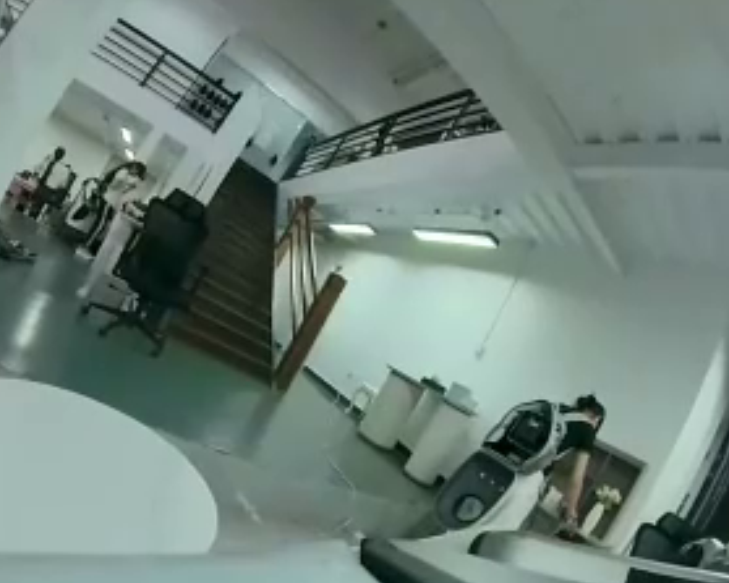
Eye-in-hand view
- How far from the camera would you say point (450, 377) is?
[A] 2.41 m
[B] 3.83 m
[C] 6.11 m
- [B] 3.83 m
- Out of point (6, 414) and point (416, 435), which is closer in?
[A] point (6, 414)
[B] point (416, 435)
- [A] point (6, 414)
- Estimate the camera's range to point (432, 484).
[A] 12.53 m
[B] 3.13 m
[C] 6.26 m
[D] 25.08 m
- [B] 3.13 m
